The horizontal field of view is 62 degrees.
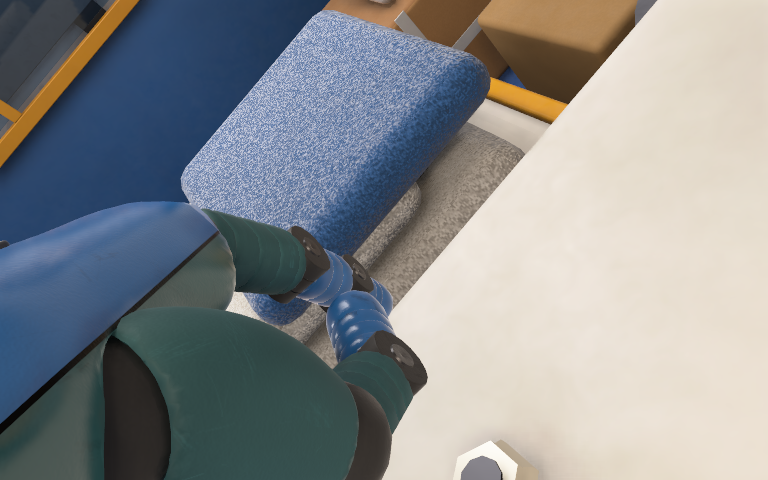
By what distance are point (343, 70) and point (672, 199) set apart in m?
0.806

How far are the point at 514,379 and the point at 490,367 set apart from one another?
2.4 cm

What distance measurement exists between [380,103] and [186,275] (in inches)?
36.81

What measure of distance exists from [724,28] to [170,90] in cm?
215.4

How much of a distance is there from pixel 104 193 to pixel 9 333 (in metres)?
2.536

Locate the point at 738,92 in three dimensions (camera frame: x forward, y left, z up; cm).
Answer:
(46.4, -25.5, 10.6)

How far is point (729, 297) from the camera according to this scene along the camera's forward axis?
39.2 centimetres

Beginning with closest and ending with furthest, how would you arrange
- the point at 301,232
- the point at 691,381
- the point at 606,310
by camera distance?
1. the point at 301,232
2. the point at 691,381
3. the point at 606,310

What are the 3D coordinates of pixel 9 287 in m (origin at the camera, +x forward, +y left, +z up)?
(0.074, 0.043, -0.005)

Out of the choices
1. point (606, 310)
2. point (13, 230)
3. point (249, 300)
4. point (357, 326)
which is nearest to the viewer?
point (357, 326)

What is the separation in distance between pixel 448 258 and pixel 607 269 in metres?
0.148

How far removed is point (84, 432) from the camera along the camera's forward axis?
69mm

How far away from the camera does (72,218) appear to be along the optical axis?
237.7 cm

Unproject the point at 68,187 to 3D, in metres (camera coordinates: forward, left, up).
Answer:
(2.326, 1.138, 0.189)

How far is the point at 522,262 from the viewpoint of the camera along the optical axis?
1.668 ft

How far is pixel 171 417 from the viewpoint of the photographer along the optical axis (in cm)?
8.1

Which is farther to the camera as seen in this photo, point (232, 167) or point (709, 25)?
point (232, 167)

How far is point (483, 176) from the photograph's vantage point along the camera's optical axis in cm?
101.5

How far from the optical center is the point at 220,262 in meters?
0.120

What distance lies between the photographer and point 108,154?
7.684 feet

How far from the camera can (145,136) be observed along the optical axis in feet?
7.793

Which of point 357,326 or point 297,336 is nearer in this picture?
point 357,326

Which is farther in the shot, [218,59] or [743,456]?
[218,59]
